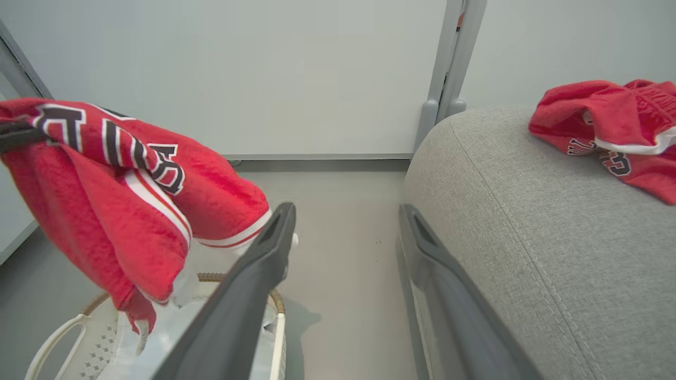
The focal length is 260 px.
Question: how far away is the point at (318,169) from the camera in this shot
A rough figure will do. Reply in plain English.
Answer: From the lens, the point at (318,169) is about 32 inches away.

Question: Which is the more distant of the point at (566,208) and the point at (152,15)? Reply in plain English.
Answer: Measured from the camera, the farther of the point at (566,208) and the point at (152,15) is the point at (152,15).

Question: Please report the distance between the lens and the point at (84,126). A rough figure will do. Reply in plain English.
Answer: Relative to the camera, the point at (84,126) sits at a depth of 6 inches.

Question: Check if the point at (359,241) is closer to camera than the point at (576,170). (Y/N)
Answer: N

Question: Now find how far the point at (318,169) is from the point at (84,126). A rough figure will do. Reply in plain English.
Answer: Straight-line distance, the point at (84,126) to the point at (318,169): 26 inches.

Question: distance from camera to the point at (306,26)? A rough figure will do. Reply in plain English.
Answer: The point at (306,26) is at a depth of 21 inches.

Question: Please estimate how far the point at (576,170) lies from the point at (152,15). A rough figure will do. Reply in plain English.
Answer: The distance from the point at (576,170) to the point at (152,15) is 30 inches.

